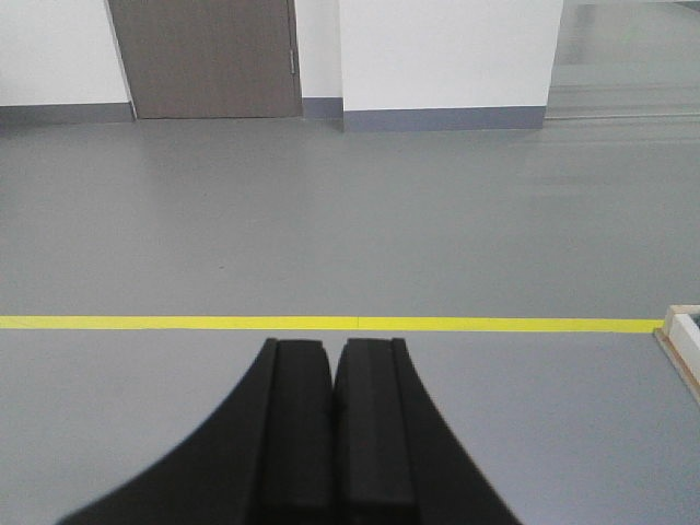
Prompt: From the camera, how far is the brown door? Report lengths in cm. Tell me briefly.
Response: About 281 centimeters from the camera.

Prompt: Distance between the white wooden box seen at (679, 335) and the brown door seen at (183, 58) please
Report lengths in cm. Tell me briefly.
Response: Roughly 249 centimeters in a straight line.

